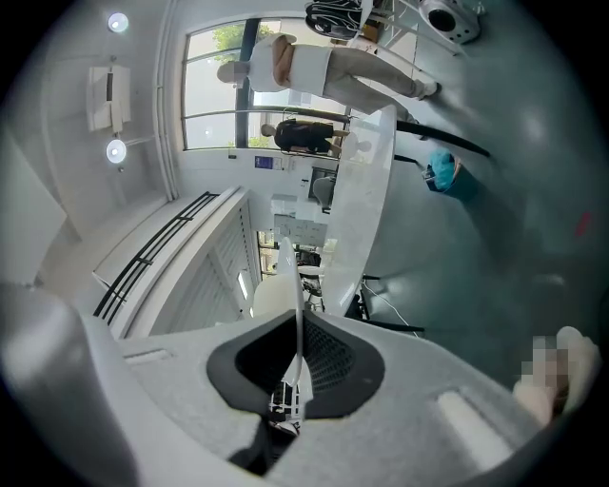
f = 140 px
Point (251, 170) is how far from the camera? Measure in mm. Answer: 3360 millimetres
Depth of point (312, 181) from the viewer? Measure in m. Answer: 3.382 metres
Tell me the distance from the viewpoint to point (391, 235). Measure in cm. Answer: 122.5 centimetres
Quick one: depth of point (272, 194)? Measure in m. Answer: 3.783 metres
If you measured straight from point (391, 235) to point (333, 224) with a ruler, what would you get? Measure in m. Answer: 0.647 metres
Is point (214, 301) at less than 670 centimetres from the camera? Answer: yes
